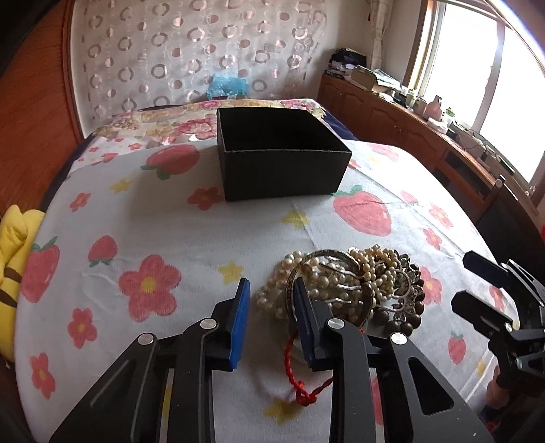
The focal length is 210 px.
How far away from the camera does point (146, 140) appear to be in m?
0.785

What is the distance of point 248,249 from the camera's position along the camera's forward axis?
173 mm

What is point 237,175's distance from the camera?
181 mm

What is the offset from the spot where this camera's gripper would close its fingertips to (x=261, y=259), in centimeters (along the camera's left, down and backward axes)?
(0.8, -1.2, -3.8)

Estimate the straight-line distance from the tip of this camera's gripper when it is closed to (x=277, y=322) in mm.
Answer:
30

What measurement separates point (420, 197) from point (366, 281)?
0.234m

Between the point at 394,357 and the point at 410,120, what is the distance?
1571 mm

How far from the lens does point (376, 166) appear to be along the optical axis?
30.5 cm

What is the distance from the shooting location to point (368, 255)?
15.9cm

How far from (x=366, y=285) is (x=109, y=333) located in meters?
0.194

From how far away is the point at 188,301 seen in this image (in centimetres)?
13.7

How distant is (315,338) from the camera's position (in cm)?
7.1

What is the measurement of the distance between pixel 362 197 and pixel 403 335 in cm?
20.7

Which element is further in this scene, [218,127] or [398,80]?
[398,80]

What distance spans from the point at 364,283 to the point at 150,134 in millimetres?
1094

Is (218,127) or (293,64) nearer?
(218,127)

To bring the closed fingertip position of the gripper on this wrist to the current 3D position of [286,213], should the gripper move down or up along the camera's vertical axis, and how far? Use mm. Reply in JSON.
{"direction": "up", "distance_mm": 53}

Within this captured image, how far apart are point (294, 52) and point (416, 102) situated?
47.23 inches

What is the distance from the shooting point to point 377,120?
133.5 centimetres

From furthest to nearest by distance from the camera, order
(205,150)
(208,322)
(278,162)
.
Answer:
(205,150), (278,162), (208,322)

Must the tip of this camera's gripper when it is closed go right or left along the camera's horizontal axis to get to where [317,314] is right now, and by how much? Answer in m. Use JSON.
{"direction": "right", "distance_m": 0.020}

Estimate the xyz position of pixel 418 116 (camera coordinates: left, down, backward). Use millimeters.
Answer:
(-1092, -862, -1102)

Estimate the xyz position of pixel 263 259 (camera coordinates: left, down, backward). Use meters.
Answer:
(0.007, 0.022, -0.169)

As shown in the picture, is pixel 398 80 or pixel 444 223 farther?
pixel 398 80

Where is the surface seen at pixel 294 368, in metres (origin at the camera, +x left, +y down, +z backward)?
(-0.014, 0.090, -0.116)

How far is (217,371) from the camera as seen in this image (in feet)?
0.358

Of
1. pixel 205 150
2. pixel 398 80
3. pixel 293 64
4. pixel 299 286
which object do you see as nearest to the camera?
pixel 299 286
